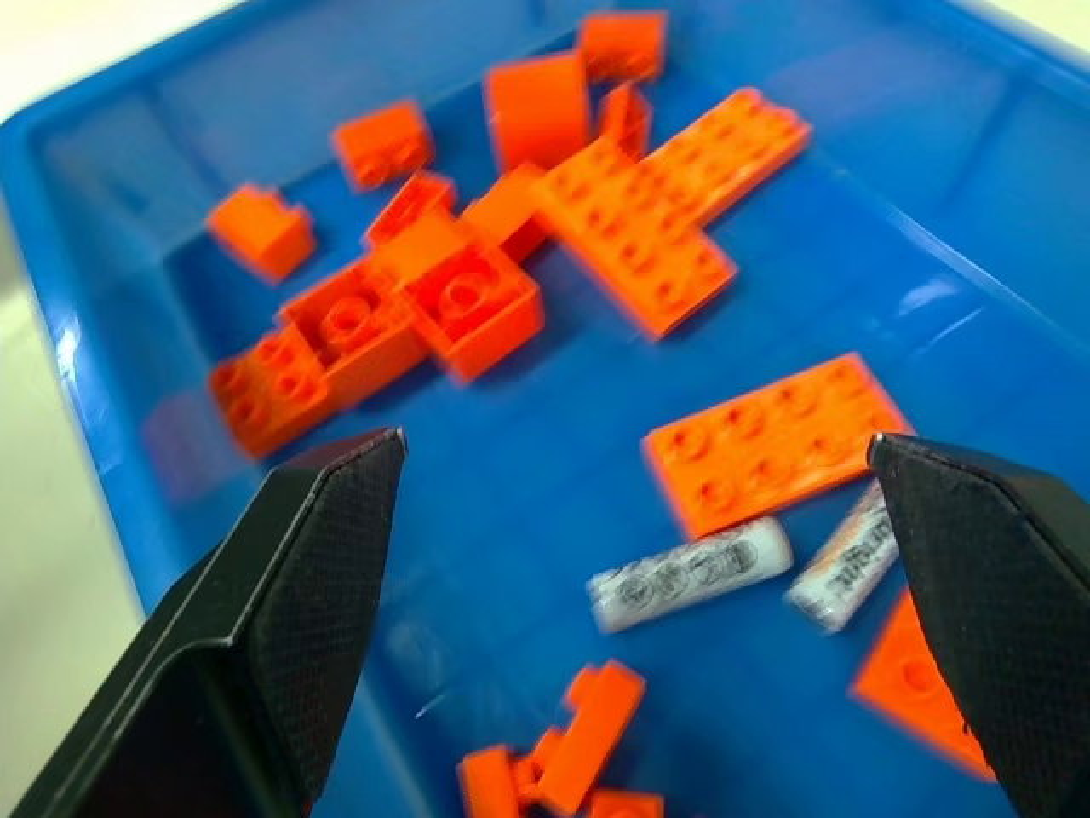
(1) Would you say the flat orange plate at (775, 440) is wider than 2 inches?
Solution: No
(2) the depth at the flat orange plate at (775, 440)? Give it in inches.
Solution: About 6.7 inches
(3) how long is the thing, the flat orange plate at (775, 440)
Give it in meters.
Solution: About 0.064 meters
